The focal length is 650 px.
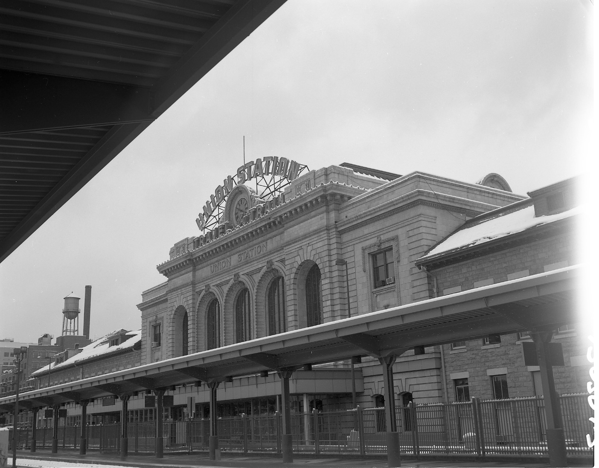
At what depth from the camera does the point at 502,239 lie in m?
29.3

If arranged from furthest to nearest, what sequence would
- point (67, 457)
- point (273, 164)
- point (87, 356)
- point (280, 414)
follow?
point (87, 356)
point (273, 164)
point (67, 457)
point (280, 414)

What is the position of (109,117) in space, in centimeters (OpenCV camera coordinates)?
(-209, -128, 714)

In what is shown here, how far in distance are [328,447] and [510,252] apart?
493 inches

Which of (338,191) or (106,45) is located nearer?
(106,45)

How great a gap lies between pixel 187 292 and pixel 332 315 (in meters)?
19.6

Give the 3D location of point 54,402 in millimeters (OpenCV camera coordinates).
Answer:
(-16105, 11073, 42625)

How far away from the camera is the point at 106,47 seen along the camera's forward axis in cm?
652

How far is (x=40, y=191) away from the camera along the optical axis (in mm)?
9719

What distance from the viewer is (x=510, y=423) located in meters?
18.1

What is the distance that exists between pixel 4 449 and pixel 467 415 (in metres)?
17.5

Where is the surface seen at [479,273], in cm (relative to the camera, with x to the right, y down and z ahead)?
(857, 187, 3083)

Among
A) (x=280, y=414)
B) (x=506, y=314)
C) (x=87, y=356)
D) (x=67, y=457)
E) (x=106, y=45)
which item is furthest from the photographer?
(x=87, y=356)

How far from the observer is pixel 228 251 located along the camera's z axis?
48.8 meters

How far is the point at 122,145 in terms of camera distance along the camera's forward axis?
7871mm

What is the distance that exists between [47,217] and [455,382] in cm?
2576

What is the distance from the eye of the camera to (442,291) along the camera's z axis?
32.6 metres

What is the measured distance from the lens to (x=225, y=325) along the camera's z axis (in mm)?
48531

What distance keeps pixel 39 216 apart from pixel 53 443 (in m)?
36.6

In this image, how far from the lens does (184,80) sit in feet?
21.9

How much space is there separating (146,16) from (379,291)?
30.8 m

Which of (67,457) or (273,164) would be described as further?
(273,164)

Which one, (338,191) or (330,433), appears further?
(338,191)
